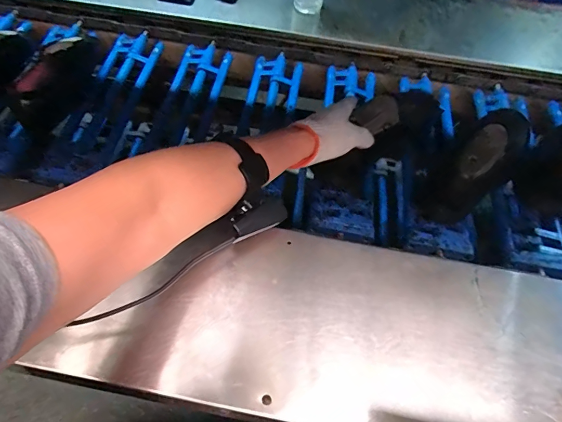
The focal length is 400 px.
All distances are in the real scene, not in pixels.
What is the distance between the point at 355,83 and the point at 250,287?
0.475 metres

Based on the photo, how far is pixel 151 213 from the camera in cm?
32.0

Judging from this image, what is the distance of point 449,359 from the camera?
0.472m

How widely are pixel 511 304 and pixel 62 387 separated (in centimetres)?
107.9

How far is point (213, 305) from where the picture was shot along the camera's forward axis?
47.5 cm

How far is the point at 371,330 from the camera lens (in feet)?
1.572

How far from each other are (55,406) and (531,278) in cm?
112.2

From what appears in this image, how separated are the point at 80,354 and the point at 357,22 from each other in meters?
0.794

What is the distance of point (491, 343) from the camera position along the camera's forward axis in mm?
491

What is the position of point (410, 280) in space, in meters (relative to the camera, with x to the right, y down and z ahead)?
(0.162, 0.089, 0.522)

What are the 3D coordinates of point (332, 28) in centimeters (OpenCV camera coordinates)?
(10.0, -36.1, 81.2)

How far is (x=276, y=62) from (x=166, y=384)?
24.16 inches

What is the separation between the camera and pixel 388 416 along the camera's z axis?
1.428 ft

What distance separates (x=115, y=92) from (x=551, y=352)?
0.755 m

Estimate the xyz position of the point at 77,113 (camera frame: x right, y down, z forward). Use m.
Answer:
(-0.350, -0.167, 0.658)

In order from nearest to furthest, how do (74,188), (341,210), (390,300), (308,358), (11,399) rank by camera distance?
(74,188) < (308,358) < (390,300) < (341,210) < (11,399)

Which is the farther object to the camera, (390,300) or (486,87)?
(486,87)

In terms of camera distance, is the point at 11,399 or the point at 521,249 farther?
the point at 11,399

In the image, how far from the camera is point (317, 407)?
1.405 ft

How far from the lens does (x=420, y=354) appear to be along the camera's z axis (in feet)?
1.550

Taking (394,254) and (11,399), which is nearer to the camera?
(394,254)

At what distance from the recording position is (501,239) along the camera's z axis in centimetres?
61.5

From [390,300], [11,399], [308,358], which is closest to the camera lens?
[308,358]
